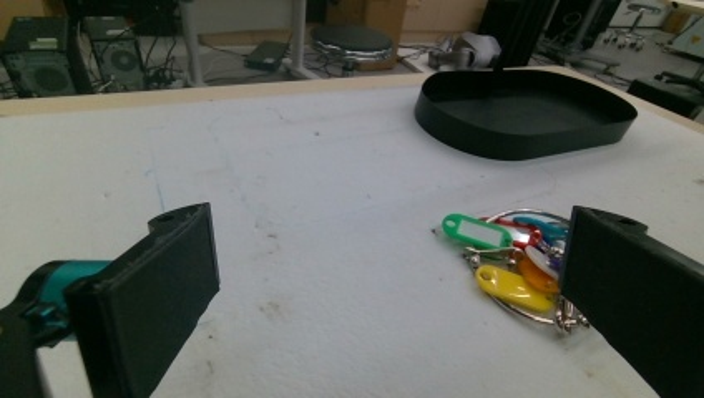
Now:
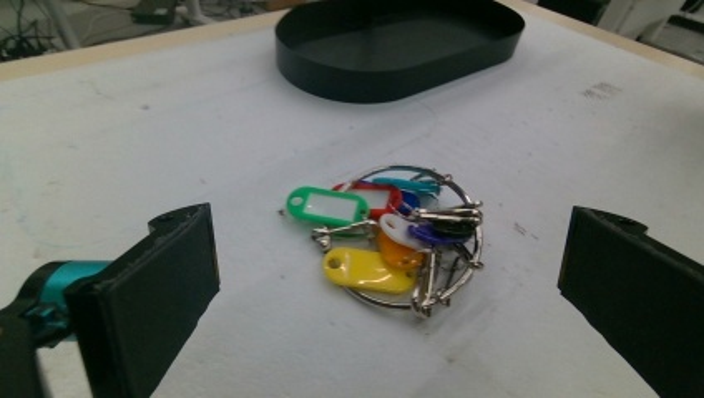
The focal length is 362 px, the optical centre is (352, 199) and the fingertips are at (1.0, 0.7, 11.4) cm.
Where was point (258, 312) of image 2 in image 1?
[424, 302]
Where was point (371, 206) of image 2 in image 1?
[513, 238]
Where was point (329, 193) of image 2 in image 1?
[477, 222]
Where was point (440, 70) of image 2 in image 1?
[559, 142]
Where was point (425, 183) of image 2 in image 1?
[560, 229]
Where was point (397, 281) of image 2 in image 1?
[539, 301]
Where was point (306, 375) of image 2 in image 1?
[468, 356]
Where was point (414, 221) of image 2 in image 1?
[551, 256]
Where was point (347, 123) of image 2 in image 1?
[478, 172]
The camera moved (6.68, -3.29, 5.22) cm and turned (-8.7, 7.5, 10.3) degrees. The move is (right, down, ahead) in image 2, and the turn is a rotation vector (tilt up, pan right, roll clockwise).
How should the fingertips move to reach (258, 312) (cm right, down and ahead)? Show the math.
Match in image 1: (424, 302)
Lens distortion: small
With the camera's turn undone = (424, 302) rotated by (8.7, -7.5, -10.3) degrees = (386, 234)
Disparity in x = 386 − 258 = 128 px
Pixels from centre = 386 − 352 = 34 px
Depth = (focal length × move right − pixels from centre × move ahead) ÷ disparity = (362 × 6.68 − 34 × 5.22) ÷ 128 = (2418.16 − 177.48) ÷ 128 = 2240.68 ÷ 128 = 17.5 cm
Right of the camera = (x − centre x) × depth ÷ focal length = (258 − 352) × 17.5 ÷ 362 = -4.5 cm
Down from the camera = (y − centre y) × depth ÷ focal length = (312 − 199) × 17.5 ÷ 362 = 5.5 cm
From the fingertips = (right, down, depth) − fingertips = (-4.5, 5.5, 17.5) − (1.0, 0.7, 11.4) = (-5.5, 4.8, 6.1) cm
Between the fingers? no
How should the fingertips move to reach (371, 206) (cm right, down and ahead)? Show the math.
Match in image 1: (513, 238)
Lens distortion: small
With the camera's turn undone = (513, 238) rotated by (8.7, -7.5, -10.3) degrees = (459, 159)
Disparity in x = 459 − 371 = 88 px
Pixels from centre = 459 − 352 = 107 px
Depth = (focal length × move right − pixels from centre × move ahead) ÷ disparity = (362 × 6.68 − 107 × 5.22) ÷ 88 = (2418.16 − 558.54) ÷ 88 = 1859.62 ÷ 88 = 21.1 cm
Right of the camera = (x − centre x) × depth ÷ focal length = (371 − 352) × 21.1 ÷ 362 = 1.1 cm
Down from the camera = (y − centre y) × depth ÷ focal length = (206 − 199) × 21.1 ÷ 362 = 0.4 cm
From the fingertips = (right, down, depth) − fingertips = (1.1, 0.4, 21.1) − (1.0, 0.7, 11.4) = (0.1, -0.3, 9.7) cm
Between the fingers? no
